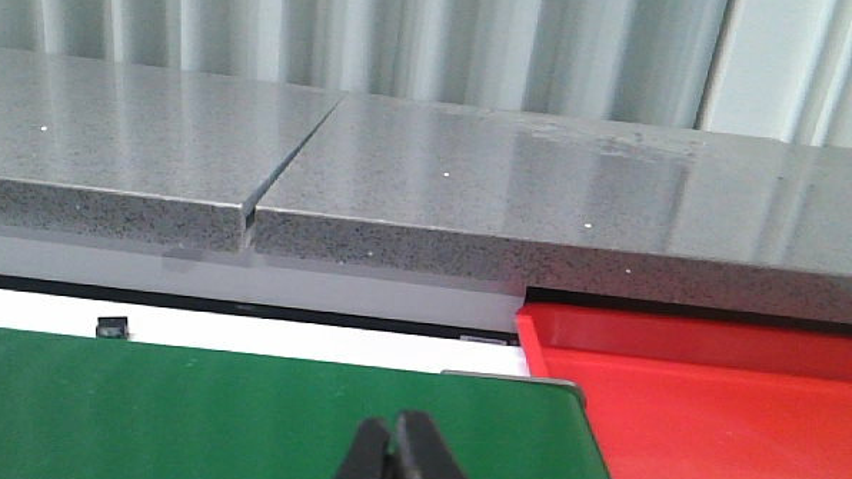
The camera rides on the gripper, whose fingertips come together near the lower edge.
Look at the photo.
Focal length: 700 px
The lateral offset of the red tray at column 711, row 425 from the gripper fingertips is 214 millimetres to the right.
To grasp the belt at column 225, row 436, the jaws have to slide left.
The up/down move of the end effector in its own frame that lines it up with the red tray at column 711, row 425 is 193 millimetres down.
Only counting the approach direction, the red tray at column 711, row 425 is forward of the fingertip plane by 322 millimetres.
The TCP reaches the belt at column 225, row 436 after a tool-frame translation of 78 millimetres to the left, 106 millimetres down and 171 millimetres forward.
